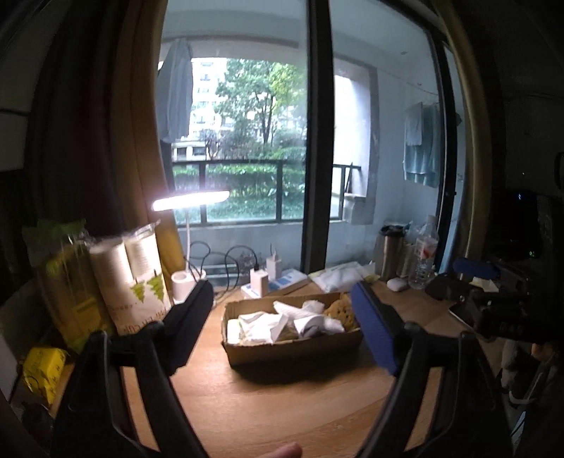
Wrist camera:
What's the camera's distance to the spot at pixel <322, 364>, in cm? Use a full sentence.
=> Relative to the camera, the spot at pixel <322, 364> sits at a depth of 33.3 cm.
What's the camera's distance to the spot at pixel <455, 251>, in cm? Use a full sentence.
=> Relative to the camera, the spot at pixel <455, 251> sits at a depth of 81.4 cm.
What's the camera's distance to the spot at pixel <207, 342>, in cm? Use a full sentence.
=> Relative to the camera, the spot at pixel <207, 342> sits at a depth of 37.6 cm.
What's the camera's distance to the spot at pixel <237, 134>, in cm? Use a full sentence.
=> Relative to the camera, the spot at pixel <237, 134> sits at a depth of 64.4 cm.
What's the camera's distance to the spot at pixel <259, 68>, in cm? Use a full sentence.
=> Relative to the camera, the spot at pixel <259, 68> sits at a depth of 60.0 cm.
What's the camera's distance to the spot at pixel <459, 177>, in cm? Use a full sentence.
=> Relative to the camera, the spot at pixel <459, 177> sits at a depth of 89.6 cm.
